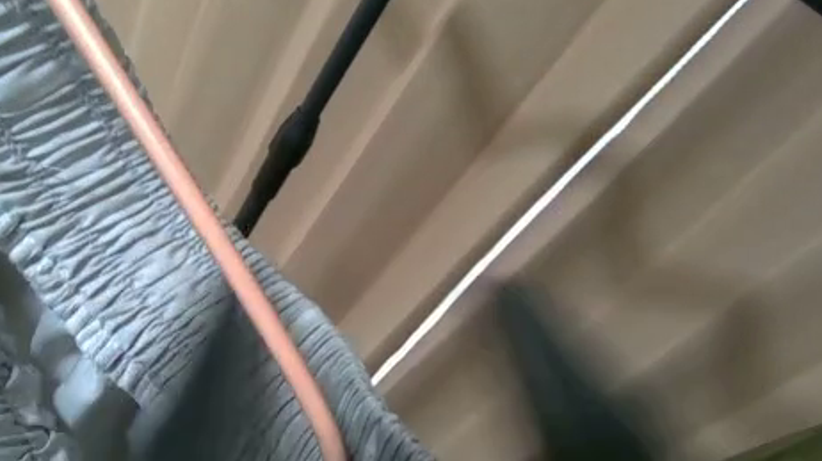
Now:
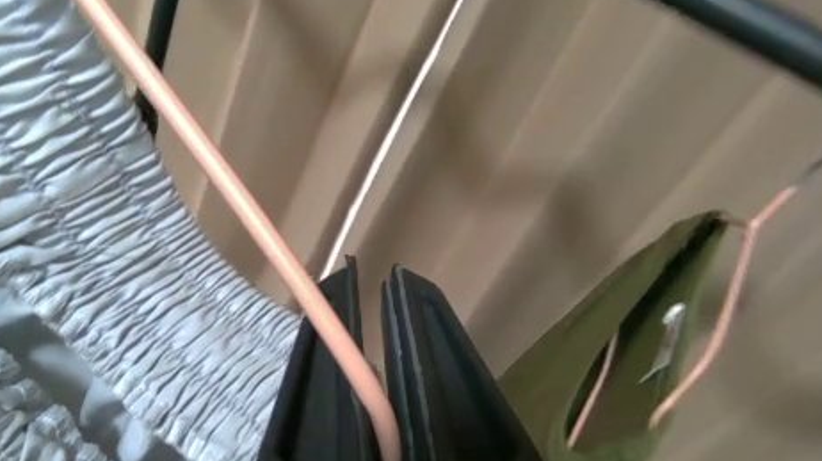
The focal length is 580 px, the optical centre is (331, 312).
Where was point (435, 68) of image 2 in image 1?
[619, 141]
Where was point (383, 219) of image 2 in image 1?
[505, 287]
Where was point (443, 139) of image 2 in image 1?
[600, 223]
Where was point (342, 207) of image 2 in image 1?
[463, 263]
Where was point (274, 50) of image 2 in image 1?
[439, 89]
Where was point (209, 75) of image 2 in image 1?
[357, 96]
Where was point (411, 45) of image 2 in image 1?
[595, 118]
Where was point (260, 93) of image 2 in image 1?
[410, 128]
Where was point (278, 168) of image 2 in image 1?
[407, 207]
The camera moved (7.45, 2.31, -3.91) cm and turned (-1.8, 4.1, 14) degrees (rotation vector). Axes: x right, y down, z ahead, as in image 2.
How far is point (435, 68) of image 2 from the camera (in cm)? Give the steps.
In image 1: (619, 141)
Lens distortion: small
With the camera's turn undone = (619, 141) rotated by (1.8, -4.1, -14) degrees = (522, 68)
Parallax in x = 522 − 435 = 87 px
Pixels from centre = 522 − 331 = 191 px
Depth = (focal length × move right − pixels from centre × move ahead) ÷ parallax = (580 × 7.45 − 191 × (-3.91)) ÷ 87 = (4321 − (-746.81)) ÷ 87 = 5067.81 ÷ 87 = 58.3 cm
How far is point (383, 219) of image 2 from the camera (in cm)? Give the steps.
In image 1: (505, 287)
Lens distortion: small
With the camera's turn undone = (505, 287) rotated by (1.8, -4.1, -14) degrees = (448, 234)
Parallax in x = 448 − 383 = 65 px
Pixels from centre = 448 − 331 = 117 px
Depth = (focal length × move right − pixels from centre × move ahead) ÷ parallax = (580 × 7.45 − 117 × (-3.91)) ÷ 65 = (4321 − (-457.47)) ÷ 65 = 4778.47 ÷ 65 = 73.5 cm
